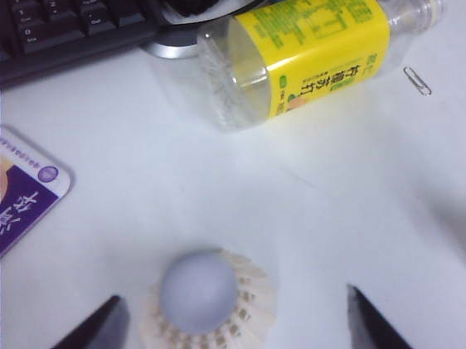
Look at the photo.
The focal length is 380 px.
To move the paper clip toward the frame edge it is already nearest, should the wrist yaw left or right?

left

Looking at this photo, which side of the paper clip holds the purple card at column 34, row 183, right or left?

left

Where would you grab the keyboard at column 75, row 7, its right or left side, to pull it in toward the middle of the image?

right

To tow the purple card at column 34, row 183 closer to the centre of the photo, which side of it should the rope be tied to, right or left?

right

